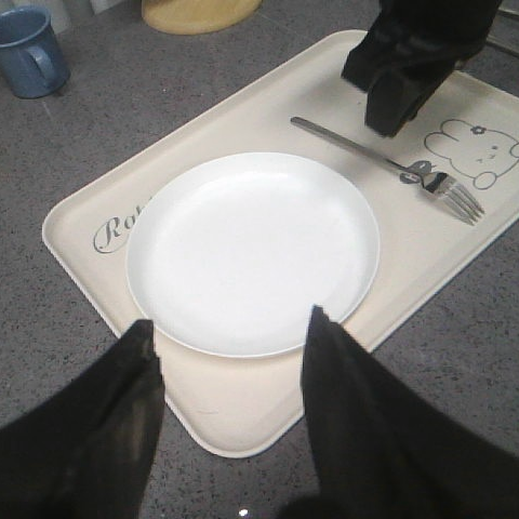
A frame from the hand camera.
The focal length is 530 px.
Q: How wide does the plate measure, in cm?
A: 18.2 centimetres
